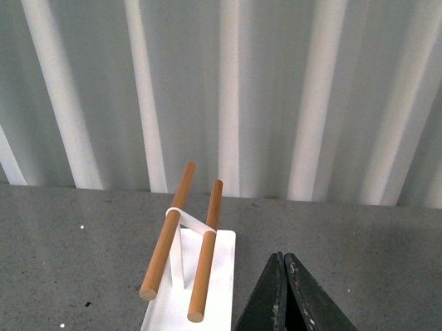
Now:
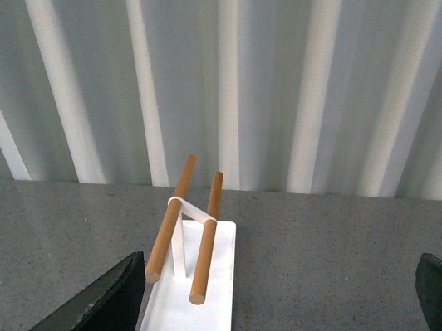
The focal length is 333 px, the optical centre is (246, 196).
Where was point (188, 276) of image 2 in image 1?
[186, 288]
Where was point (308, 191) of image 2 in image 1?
[309, 198]
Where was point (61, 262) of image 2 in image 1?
[55, 272]
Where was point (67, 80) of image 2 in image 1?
[64, 85]
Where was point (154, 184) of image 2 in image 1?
[153, 190]
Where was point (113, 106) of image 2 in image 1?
[111, 111]
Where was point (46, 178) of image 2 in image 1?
[42, 183]
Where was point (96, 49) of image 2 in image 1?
[94, 53]
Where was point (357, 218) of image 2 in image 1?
[359, 227]
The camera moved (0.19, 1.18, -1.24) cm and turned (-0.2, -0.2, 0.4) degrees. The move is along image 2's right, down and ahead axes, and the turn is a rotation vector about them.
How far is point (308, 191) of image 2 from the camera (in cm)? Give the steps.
In image 1: (309, 198)
Lens distortion: small
Corrected for the turn = (309, 198) rotated by (0.2, 0.2, -0.4) degrees = (310, 196)
Shift in y = 196 - 191 = 5 px, too small to triangulate
Depth: about 69.7 cm
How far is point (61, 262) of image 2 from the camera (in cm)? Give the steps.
In image 1: (55, 272)
Lens distortion: small
Corrected for the turn = (55, 272) rotated by (0.2, 0.2, -0.4) degrees = (57, 272)
Shift in y = 272 - 262 = 10 px
Pixels from centre = 272 - 196 = 76 px
Depth = (focal length * move down - pixels from centre * move ahead) / shift = (333 * 1.18 - 76 * (-1.24)) / 10 = (392.94 - (-94.24)) / 10 = 487.18 / 10 = 48.7 cm
